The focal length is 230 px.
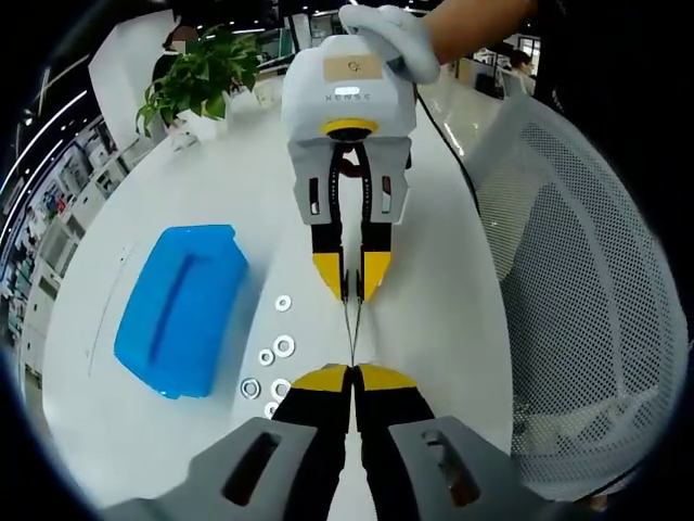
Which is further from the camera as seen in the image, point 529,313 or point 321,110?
point 529,313

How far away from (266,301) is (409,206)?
192 mm

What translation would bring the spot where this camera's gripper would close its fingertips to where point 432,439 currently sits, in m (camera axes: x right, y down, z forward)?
(0.020, -0.007, -0.067)

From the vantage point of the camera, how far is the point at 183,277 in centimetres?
22.9

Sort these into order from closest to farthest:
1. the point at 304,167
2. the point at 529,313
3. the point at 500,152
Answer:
the point at 304,167, the point at 529,313, the point at 500,152

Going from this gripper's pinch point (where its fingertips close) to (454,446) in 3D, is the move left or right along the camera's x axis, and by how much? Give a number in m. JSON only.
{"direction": "right", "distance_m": 0.024}

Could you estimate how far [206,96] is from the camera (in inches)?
14.90

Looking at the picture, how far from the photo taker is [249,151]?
0.404 meters

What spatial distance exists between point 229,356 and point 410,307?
172 mm

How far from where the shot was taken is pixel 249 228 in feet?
0.881

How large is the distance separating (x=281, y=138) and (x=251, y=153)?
0.240 feet

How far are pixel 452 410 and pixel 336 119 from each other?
204 millimetres

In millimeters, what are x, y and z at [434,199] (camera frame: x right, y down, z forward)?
(104, -80, 271)

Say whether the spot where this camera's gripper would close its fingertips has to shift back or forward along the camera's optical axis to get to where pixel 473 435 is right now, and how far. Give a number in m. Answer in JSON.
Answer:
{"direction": "back", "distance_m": 0.072}

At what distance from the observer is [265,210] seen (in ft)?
0.938

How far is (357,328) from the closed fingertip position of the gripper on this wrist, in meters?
0.073

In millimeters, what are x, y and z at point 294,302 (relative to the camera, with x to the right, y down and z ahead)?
(-54, 37, 206)

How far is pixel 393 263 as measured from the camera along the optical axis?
0.727ft

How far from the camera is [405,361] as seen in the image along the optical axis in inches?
6.61

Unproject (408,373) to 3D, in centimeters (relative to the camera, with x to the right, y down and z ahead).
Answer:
(4.4, 8.8, 16.2)

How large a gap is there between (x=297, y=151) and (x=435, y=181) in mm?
217

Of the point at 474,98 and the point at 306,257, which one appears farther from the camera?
the point at 474,98

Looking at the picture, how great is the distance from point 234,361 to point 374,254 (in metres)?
0.157

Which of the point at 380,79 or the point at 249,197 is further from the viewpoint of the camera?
the point at 249,197

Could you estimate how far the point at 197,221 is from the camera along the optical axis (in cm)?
29.1

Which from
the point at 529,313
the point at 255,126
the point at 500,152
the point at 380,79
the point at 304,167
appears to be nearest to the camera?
the point at 380,79

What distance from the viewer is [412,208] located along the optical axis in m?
0.263
